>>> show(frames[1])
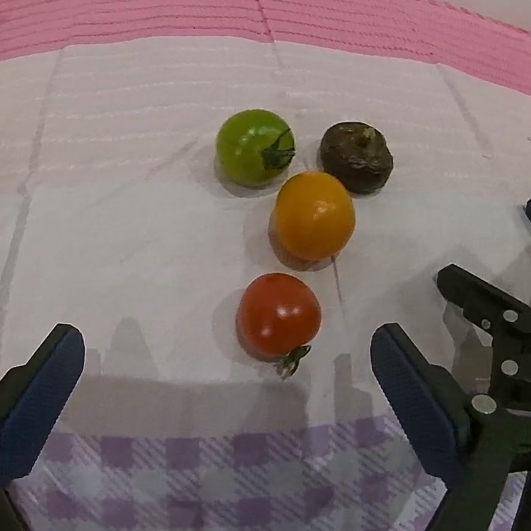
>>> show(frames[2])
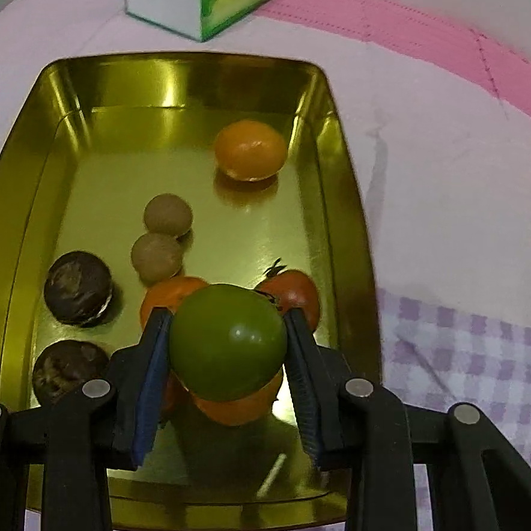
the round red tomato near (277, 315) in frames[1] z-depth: 12.7 cm.
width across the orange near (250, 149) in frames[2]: 4.2 cm.
